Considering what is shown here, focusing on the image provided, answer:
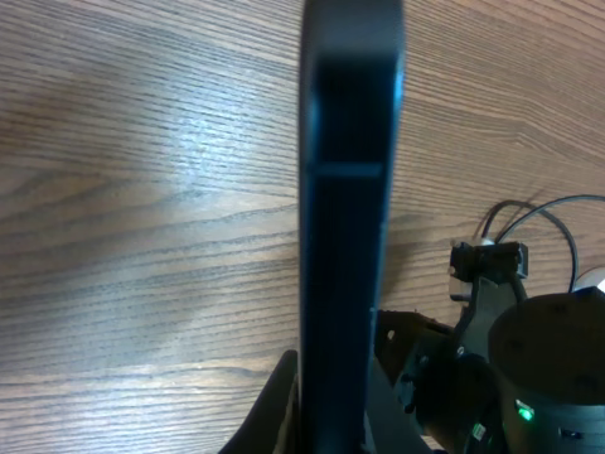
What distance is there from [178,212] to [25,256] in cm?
8.6

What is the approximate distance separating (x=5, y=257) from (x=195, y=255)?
10.4 cm

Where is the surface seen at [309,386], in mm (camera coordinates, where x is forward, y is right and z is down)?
(60, 1, 23)

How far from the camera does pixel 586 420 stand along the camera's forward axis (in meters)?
0.129

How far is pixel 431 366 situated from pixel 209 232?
0.535 feet

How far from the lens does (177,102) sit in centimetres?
25.3

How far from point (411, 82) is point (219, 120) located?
0.160 m

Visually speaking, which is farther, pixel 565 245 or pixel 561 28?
pixel 565 245

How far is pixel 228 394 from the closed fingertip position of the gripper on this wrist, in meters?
0.232

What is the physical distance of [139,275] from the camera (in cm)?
26.1

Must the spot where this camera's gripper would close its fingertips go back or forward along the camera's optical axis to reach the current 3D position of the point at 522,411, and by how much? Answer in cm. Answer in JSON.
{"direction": "forward", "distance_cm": 4.9}

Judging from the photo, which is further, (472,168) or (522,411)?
(472,168)

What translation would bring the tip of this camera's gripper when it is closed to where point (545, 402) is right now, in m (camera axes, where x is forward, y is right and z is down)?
(0.039, 0.080, 0.025)

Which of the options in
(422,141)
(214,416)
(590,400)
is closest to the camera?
(590,400)

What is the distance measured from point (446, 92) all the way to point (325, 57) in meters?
0.339

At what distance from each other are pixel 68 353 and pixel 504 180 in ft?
1.274

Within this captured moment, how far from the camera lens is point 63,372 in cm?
25.1

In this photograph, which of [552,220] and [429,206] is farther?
[552,220]

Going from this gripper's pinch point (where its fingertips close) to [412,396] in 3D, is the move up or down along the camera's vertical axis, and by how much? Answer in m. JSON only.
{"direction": "down", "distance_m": 0.067}

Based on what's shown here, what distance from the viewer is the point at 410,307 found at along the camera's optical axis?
0.367m

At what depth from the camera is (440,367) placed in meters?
0.240

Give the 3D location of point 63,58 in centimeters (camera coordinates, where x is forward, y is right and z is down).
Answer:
(22.5, -13.0, -9.2)

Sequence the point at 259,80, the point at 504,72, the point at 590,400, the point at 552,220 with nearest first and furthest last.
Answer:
the point at 590,400
the point at 259,80
the point at 504,72
the point at 552,220

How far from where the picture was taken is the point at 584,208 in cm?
46.0

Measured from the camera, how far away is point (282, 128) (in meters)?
0.285

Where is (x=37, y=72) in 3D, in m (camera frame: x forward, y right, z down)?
(0.220, -0.141, -0.082)

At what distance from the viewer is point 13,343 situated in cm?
23.7
